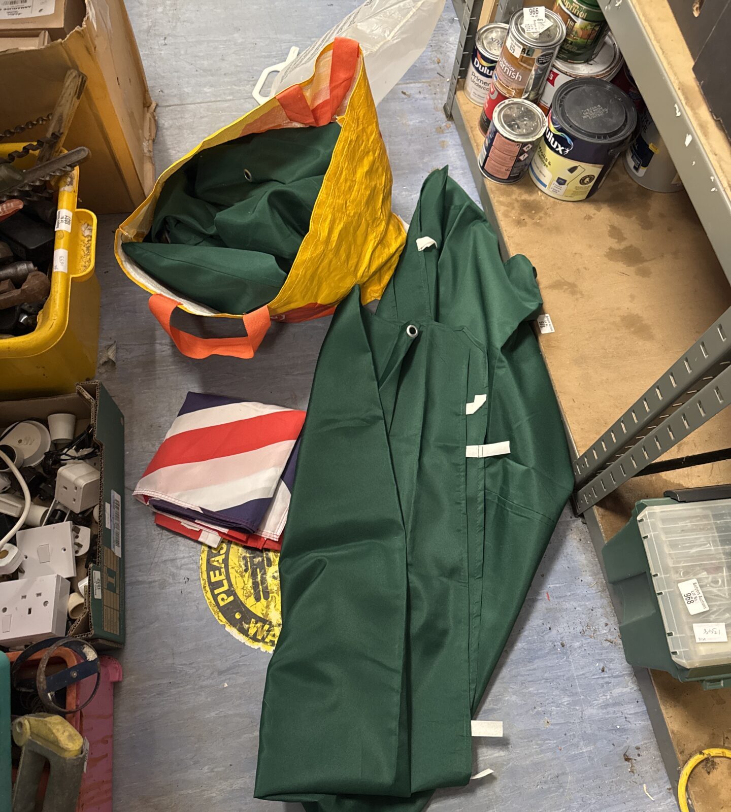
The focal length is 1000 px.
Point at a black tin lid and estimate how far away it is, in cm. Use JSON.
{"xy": [594, 111], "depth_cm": 185.4}
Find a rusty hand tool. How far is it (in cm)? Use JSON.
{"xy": [63, 114], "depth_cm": 173.0}
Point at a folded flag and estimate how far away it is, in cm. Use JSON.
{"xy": [225, 472], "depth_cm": 179.9}
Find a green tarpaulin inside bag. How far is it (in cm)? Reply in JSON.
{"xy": [237, 217], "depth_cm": 181.0}
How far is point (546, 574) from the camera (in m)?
1.826
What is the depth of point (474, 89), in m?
2.152
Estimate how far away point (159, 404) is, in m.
1.933
